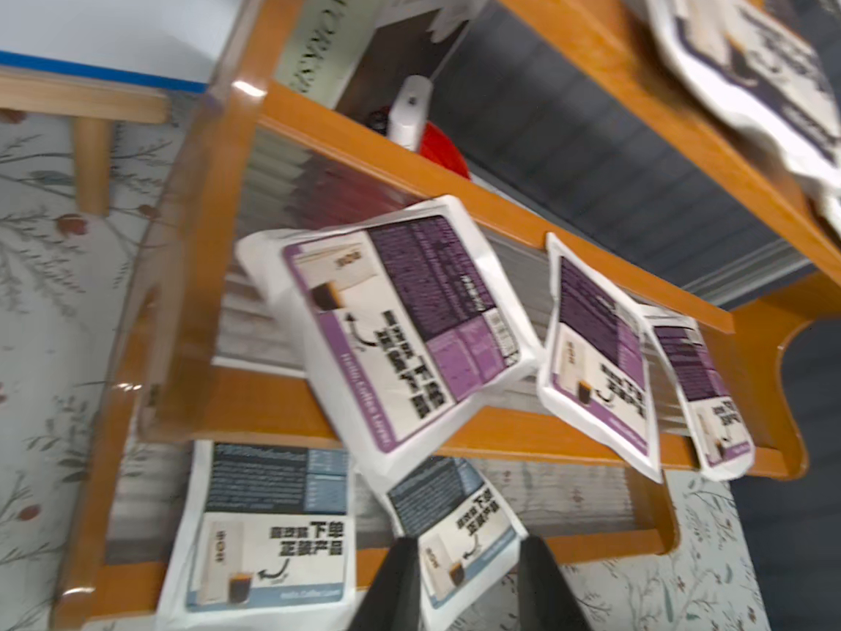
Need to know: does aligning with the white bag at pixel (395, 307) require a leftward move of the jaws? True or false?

True.

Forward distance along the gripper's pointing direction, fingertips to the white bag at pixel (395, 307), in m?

Approx. 0.113 m.

